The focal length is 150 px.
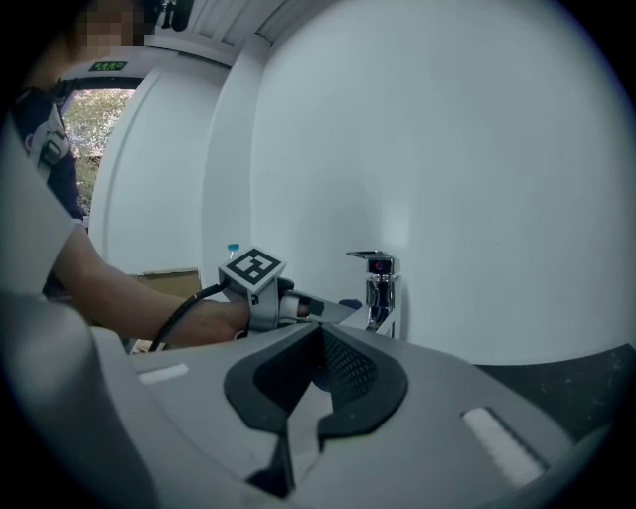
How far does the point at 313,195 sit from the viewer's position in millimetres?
358

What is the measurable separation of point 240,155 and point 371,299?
2.412 ft

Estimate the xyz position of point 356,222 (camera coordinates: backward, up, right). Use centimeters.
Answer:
(-28.9, 5.8, 7.3)

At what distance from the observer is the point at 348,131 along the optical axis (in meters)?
0.281

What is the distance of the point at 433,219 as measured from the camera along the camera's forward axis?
19.7 cm

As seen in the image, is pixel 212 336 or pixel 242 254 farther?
pixel 242 254

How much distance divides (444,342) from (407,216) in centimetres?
22.3

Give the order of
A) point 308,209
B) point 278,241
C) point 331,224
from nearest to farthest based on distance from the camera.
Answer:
point 331,224, point 308,209, point 278,241

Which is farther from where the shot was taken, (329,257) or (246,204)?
(246,204)

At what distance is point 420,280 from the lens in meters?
0.215

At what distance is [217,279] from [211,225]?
0.656 ft

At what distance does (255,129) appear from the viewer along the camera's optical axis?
0.572m

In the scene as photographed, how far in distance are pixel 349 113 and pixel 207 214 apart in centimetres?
54.6

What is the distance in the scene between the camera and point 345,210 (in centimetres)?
30.4

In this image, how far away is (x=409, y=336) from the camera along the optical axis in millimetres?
224

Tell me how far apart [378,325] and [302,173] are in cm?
38.9

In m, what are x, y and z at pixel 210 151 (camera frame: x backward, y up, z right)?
(-0.456, 0.401, -0.437)

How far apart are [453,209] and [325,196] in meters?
0.253

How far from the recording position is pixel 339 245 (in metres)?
0.319

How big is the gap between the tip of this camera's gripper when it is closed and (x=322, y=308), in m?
0.066

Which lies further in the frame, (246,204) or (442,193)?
(246,204)

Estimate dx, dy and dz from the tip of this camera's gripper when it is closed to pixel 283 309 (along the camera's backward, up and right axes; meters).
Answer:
(-0.053, -0.012, -0.033)

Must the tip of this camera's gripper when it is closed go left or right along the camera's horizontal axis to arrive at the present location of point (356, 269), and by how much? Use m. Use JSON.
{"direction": "right", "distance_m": 0.081}

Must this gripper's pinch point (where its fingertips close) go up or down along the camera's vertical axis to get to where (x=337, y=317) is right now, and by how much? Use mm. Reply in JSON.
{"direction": "down", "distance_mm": 25}

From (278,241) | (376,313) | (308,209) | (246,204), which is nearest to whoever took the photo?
(376,313)

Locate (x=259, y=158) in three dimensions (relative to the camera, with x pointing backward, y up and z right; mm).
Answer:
(-534, 381, -243)

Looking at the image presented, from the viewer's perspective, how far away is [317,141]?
0.341 metres
